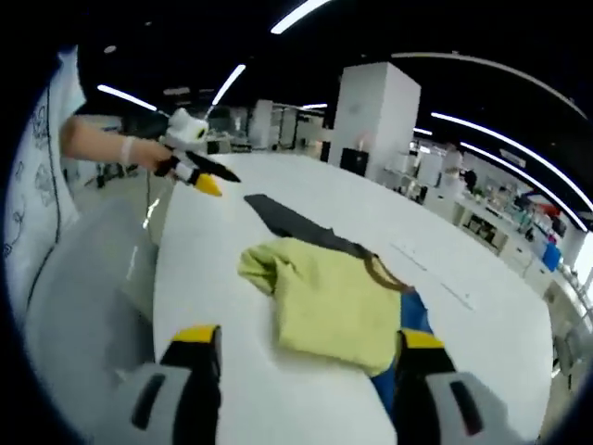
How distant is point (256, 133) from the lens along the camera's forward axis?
16.904 feet

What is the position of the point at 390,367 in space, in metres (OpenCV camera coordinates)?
(0.114, 0.172, 0.199)

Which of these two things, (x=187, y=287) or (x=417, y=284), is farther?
(x=417, y=284)

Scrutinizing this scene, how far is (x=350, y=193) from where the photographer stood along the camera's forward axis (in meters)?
0.860

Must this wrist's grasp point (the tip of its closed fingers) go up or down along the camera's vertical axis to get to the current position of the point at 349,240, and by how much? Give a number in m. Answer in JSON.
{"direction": "up", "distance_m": 0.050}

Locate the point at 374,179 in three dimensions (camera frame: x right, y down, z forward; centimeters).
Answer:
(111.6, -94.6, 286.8)

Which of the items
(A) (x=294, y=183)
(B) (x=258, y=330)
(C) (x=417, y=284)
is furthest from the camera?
(A) (x=294, y=183)

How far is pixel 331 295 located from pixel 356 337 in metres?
0.073

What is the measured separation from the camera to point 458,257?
49.1 cm

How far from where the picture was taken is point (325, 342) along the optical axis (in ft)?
0.664

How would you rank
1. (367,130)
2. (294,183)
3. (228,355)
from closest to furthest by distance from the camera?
(228,355)
(294,183)
(367,130)

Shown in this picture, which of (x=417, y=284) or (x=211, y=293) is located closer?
(x=211, y=293)

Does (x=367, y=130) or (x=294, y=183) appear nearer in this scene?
(x=294, y=183)

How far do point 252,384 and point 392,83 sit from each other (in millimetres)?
3593

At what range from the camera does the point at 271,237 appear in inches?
17.87

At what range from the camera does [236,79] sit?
143.55 inches

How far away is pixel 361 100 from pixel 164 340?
11.583 ft

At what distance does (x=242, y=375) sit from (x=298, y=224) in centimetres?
39.8

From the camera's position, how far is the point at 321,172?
3.812ft

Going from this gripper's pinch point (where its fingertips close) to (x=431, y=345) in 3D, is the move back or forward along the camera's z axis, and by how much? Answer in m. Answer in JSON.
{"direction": "back", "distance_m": 0.054}

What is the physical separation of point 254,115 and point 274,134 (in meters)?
0.917

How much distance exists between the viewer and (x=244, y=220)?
509mm

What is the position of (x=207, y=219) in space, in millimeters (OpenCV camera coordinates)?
(-271, -53, 488)

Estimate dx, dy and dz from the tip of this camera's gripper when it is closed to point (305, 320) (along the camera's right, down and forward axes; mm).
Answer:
(-11, 43, 93)

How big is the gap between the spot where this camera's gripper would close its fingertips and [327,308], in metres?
0.126

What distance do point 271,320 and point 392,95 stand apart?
11.248 feet

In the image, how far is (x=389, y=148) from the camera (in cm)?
272.9
